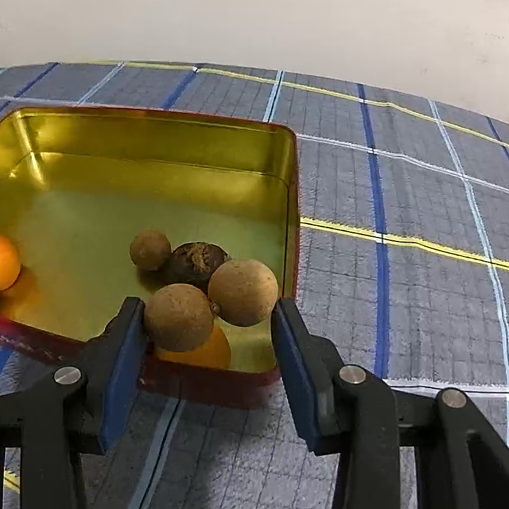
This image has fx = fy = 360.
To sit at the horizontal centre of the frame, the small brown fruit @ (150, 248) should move right.
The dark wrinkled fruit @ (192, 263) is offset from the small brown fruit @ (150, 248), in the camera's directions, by 2.4 cm right, 0.7 cm down and 1.3 cm back.
